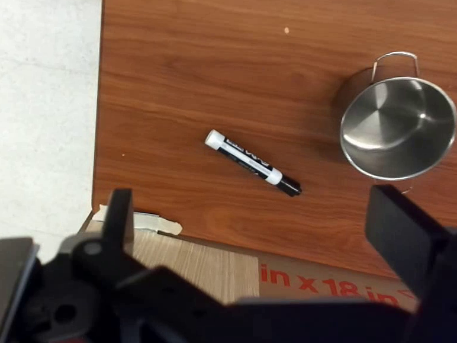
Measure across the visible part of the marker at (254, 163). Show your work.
Actual size ≈ 12.2 cm
Opposite edges: (208, 135), (301, 192)
Size in the image = √((301 − 208)² + (192 − 135)²) = 109 px
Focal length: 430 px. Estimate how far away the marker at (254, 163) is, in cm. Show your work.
Distance from the camera = focal length × actual size ÷ size in the image = 430 × 12.2 ÷ 109 = 48.1 cm
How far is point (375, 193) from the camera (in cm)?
15.6
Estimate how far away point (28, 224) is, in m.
1.635
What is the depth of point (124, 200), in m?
0.144
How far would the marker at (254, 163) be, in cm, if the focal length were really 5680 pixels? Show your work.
Distance from the camera = focal length × actual size ÷ size in the image = 5680 × 12.2 ÷ 109 = 635.7 cm
